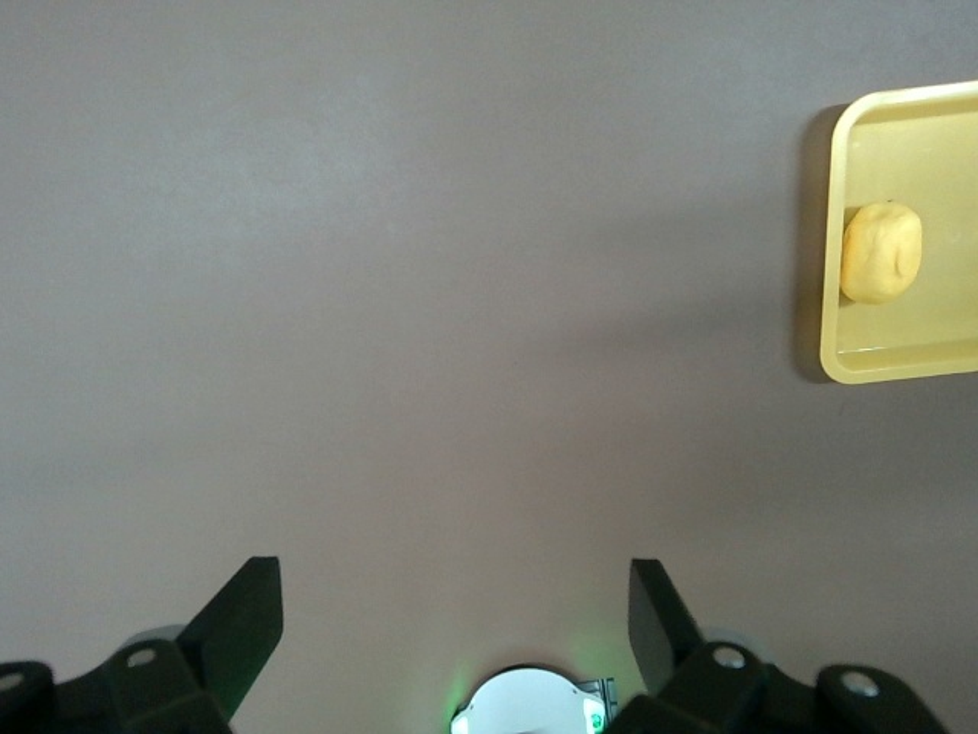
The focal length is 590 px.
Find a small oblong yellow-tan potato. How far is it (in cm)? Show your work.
Position in the image: (884, 233)
Opposite edges: (878, 303), (885, 202)
Size in pixels = √((885 − 878)² + (303 − 202)²) = 101 px
Real size ≈ 9.0 cm
Depth = focal length × real size ÷ size in pixels = 590 × 9.0 ÷ 101 = 52.6 cm
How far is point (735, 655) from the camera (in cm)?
10.5
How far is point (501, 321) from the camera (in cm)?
58.3
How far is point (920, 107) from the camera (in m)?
0.51
